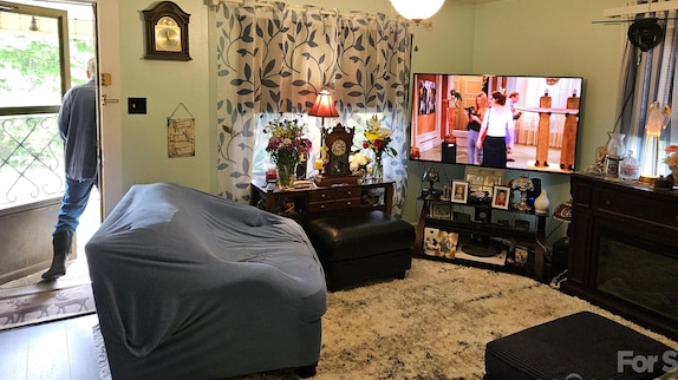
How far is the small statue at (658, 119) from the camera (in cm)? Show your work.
Endpoints: (659, 102), (652, 137)
Physical size ≈ 24.2 cm
Apparent size = √((659 - 652)² + (137 - 102)²) = 36 px
Focal length ≈ 460 px
Distance from the camera = focal length × physical size / apparent size = 460 × 24.2 / 36 = 309.2 cm
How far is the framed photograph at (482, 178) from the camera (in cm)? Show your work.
Endpoints: (464, 177), (504, 182)
Physical size ≈ 35.3 cm
Apparent size = √((504 - 464)² + (182 - 177)²) = 40 px
Distance from the camera = focal length × physical size / apparent size = 460 × 35.3 / 40 = 405.9 cm
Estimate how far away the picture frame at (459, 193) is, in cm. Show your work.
Endpoints: (459, 180), (459, 203)
Physical size ≈ 19.9 cm
Apparent size = 203 - 180 = 23 px
Distance from the camera = focal length × physical size / apparent size = 460 × 19.9 / 23 = 398.0 cm
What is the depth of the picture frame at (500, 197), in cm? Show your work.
Endpoints: (501, 185), (501, 209)
Physical size ≈ 20.3 cm
Apparent size = 209 - 185 = 24 px
Distance from the camera = focal length × physical size / apparent size = 460 × 20.3 / 24 = 389.1 cm
